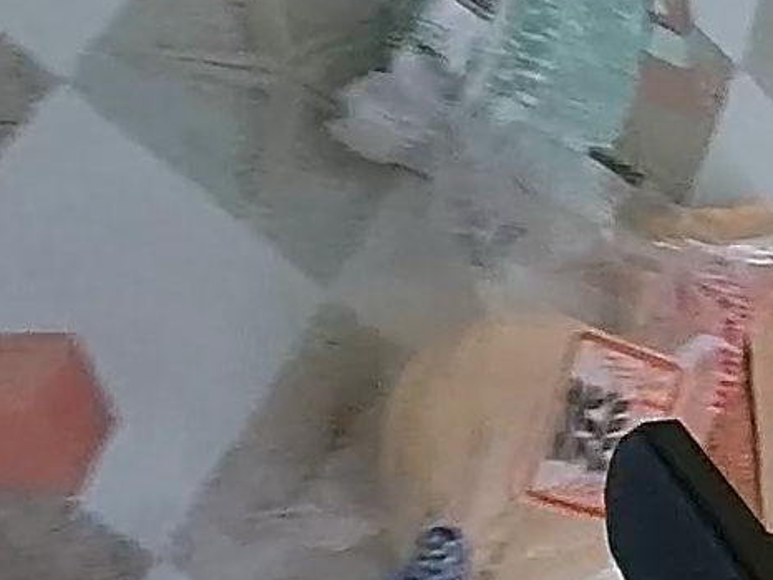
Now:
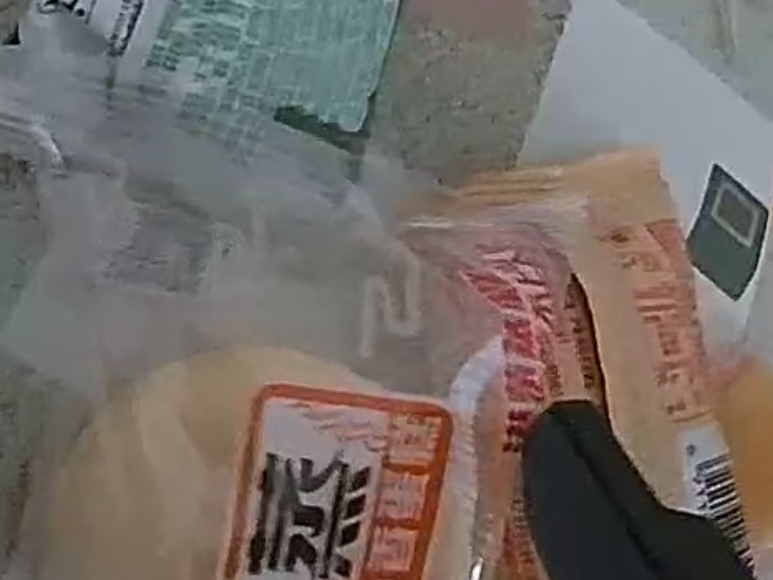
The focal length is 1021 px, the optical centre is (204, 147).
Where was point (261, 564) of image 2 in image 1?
[556, 454]
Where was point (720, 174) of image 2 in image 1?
out of view
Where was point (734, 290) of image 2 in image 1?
out of view
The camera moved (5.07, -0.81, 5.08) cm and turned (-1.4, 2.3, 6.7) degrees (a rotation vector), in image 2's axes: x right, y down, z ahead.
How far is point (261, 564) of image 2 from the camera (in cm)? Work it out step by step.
Same point in image 1: (556, 454)
Lens distortion: too large to triangulate
Estimated depth ≈ 10.5 cm
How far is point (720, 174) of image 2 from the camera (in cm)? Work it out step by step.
Same point in image 1: out of view, so can't triangulate
Estimated depth ≈ 20.1 cm
